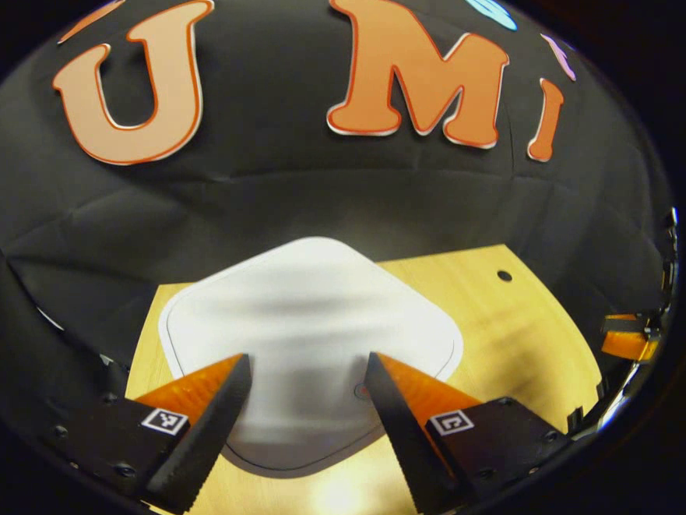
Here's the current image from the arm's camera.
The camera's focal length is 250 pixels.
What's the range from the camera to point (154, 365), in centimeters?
The camera is 40.1 centimeters from point (154, 365).

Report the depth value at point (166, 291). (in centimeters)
59.1 centimeters or so.

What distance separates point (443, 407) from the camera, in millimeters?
Roughly 82 millimeters.

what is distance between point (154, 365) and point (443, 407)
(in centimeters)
Looks like 60.3 centimeters.

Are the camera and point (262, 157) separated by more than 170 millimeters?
yes

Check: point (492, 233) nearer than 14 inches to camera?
no

